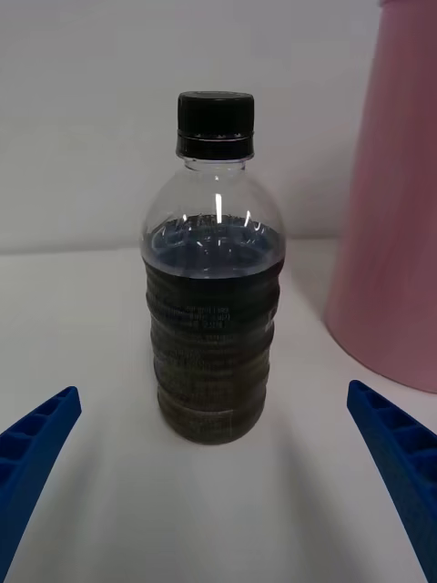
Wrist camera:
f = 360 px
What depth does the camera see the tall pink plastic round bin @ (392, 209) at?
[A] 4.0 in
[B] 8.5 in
[B] 8.5 in
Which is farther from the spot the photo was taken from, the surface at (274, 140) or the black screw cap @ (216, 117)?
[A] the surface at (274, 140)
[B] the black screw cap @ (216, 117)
[A] the surface at (274, 140)
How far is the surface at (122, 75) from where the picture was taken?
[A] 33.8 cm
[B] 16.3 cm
[A] 33.8 cm
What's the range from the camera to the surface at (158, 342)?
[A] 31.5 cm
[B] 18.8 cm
[B] 18.8 cm
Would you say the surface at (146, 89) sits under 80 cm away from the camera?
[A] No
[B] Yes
[B] Yes
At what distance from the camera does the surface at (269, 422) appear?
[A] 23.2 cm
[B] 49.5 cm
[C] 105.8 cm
[A] 23.2 cm
